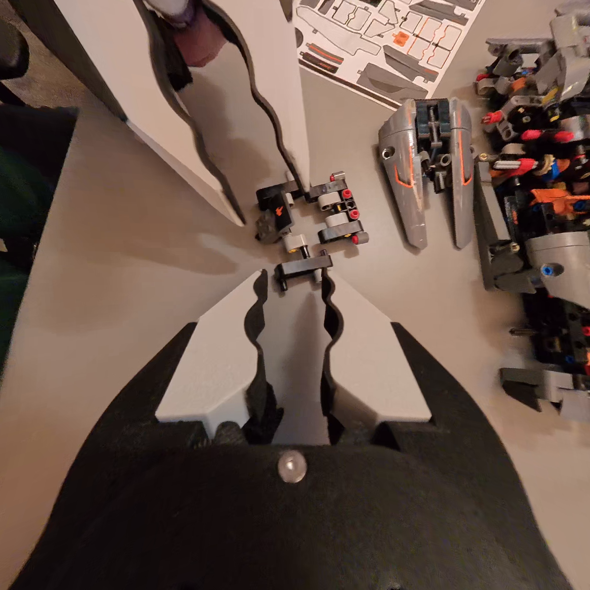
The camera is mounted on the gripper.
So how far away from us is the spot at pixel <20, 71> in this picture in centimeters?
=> 29.6 cm
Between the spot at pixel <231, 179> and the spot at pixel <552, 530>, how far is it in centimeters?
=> 30.7 cm
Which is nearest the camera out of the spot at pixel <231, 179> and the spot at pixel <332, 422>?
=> The spot at pixel <332, 422>
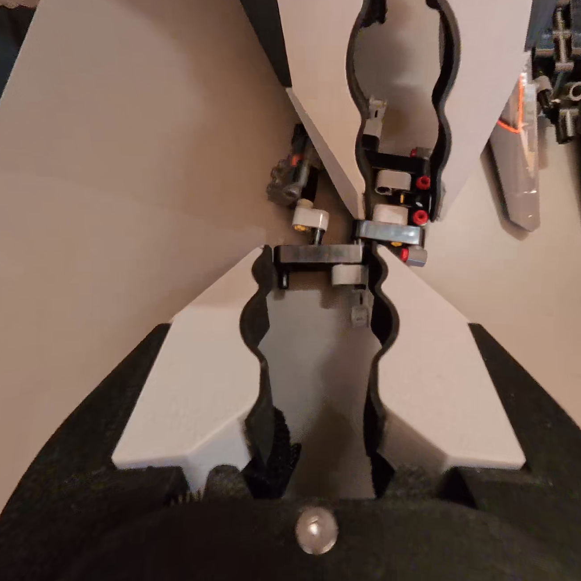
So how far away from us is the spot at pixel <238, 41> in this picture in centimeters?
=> 19.1 cm
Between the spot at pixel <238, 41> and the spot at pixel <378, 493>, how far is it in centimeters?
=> 22.8 cm
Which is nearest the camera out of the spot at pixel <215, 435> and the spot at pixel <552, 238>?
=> The spot at pixel <215, 435>
